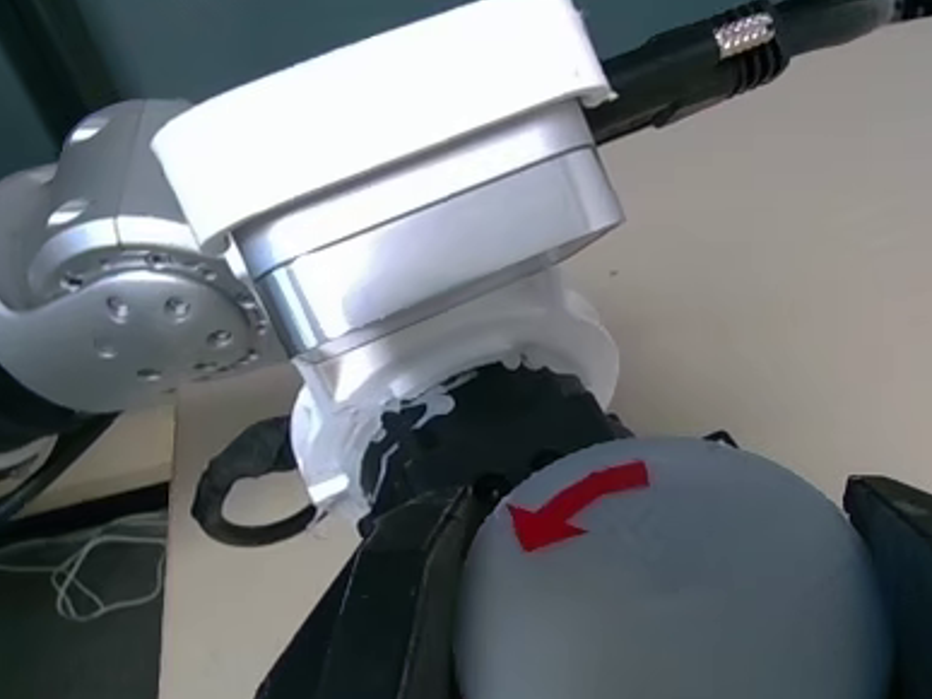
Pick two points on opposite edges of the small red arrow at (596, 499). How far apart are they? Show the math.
True span ≈ 1.8 cm
Endpoints: (517, 532), (646, 480)
Span in the image = √((646 - 517)² + (532 - 480)²) = 139 px
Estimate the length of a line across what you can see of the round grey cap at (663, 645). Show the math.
True span ≈ 4.7 cm
Endpoints: (458, 645), (889, 645)
Span in the image = 889 - 458 = 431 px
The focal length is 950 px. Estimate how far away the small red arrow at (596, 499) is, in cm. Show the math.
Depth = focal length × true span / span in the image = 950 × 1.8 / 139 = 12.3 cm
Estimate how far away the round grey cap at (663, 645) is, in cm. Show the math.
Depth = focal length × true span / span in the image = 950 × 4.7 / 431 = 10.4 cm
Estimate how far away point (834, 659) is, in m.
0.10
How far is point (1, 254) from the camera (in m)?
0.21
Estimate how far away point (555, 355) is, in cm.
18.9
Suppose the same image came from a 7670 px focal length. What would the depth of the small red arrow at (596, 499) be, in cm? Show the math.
Depth = focal length × true span / span in the image = 7670 × 1.8 / 139 = 99.3 cm
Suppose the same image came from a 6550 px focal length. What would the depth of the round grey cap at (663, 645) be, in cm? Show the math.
Depth = focal length × true span / span in the image = 6550 × 4.7 / 431 = 71.4 cm
